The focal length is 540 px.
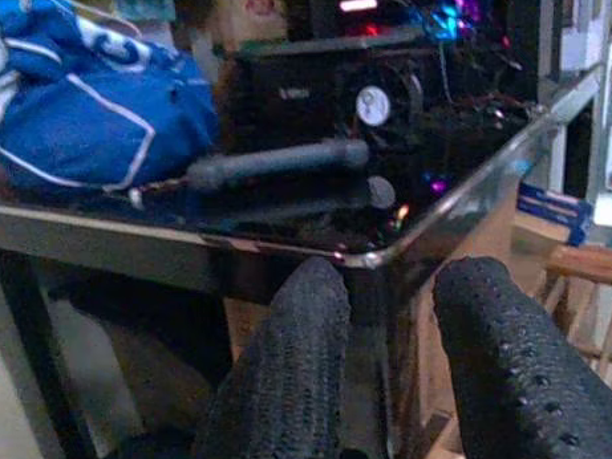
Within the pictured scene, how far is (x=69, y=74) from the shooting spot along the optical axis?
2.306ft

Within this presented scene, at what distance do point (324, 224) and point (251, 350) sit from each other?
0.429m

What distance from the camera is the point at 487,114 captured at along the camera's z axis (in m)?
0.823

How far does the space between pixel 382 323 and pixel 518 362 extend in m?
0.392

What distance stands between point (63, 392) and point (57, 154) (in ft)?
1.415

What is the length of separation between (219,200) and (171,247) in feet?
0.259

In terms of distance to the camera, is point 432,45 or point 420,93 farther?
point 432,45

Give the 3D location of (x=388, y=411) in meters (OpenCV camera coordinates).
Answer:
(0.075, 0.166, 0.486)

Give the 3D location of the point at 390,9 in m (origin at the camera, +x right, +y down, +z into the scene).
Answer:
(0.153, -0.394, 0.968)

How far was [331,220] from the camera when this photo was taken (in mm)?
506

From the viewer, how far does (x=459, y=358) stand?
8.2 centimetres

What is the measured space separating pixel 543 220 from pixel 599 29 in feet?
1.830

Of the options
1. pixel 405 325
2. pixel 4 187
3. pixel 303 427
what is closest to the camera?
pixel 303 427

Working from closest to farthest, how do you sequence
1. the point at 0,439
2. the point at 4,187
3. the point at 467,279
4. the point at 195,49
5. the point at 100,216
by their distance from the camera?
the point at 467,279 → the point at 100,216 → the point at 4,187 → the point at 0,439 → the point at 195,49

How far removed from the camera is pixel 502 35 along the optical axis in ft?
2.764

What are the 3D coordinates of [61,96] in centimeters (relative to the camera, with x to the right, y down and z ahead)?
(-28.9, -15.8, 67.0)

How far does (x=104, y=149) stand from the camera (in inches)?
25.70

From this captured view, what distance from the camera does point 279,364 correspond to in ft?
0.223

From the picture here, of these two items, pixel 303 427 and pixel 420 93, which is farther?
pixel 420 93

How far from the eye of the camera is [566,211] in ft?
3.216

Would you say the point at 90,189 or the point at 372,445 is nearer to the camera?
the point at 372,445

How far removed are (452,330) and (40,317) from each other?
2.929 feet

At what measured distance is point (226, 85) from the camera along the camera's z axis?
1.050 meters
